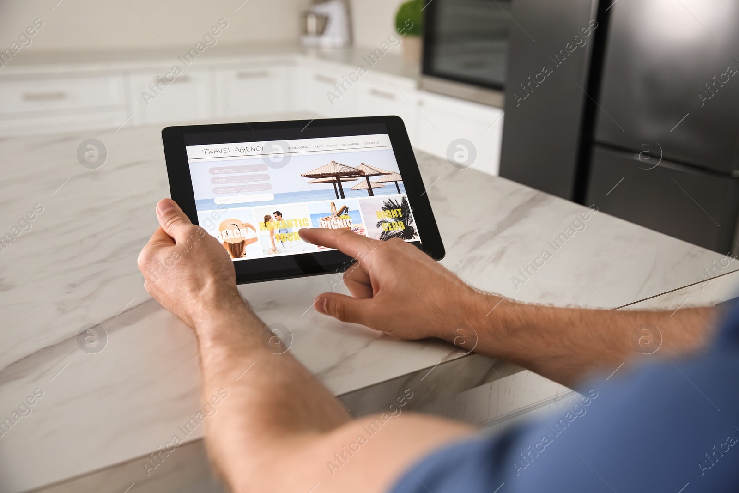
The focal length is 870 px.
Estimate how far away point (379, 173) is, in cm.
82.2
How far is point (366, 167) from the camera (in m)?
0.824
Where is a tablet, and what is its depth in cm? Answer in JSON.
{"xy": [299, 189], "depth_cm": 79.7}
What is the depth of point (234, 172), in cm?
79.3
